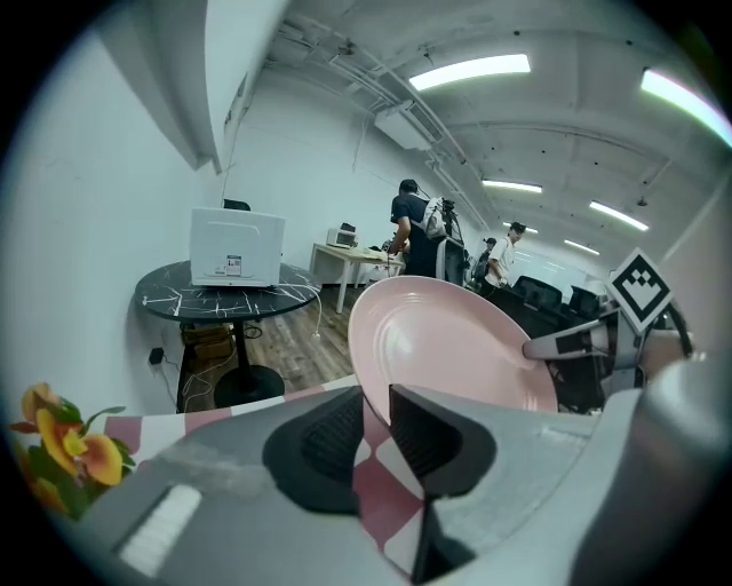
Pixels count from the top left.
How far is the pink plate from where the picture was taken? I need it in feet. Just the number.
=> 0.6
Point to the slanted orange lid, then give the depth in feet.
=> slanted orange lid not found
